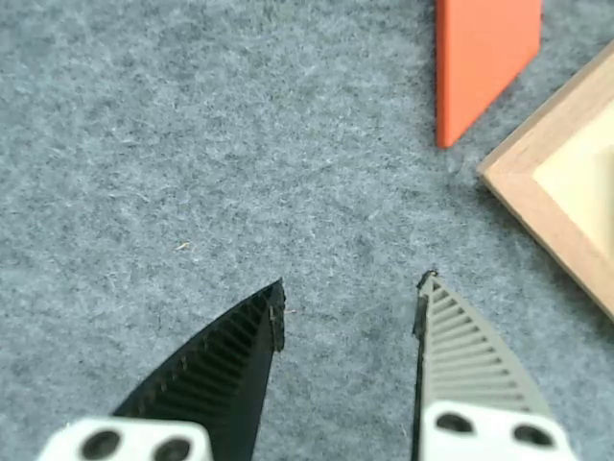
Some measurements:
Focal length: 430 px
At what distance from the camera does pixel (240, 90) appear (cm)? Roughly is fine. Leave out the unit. 13
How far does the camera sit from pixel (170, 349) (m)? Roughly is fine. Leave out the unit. 0.15
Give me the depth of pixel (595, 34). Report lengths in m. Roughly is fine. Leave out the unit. 0.12
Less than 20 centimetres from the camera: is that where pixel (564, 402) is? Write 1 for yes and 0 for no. 1
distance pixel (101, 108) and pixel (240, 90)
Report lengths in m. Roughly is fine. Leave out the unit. 0.04
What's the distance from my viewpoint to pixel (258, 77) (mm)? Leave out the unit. 128
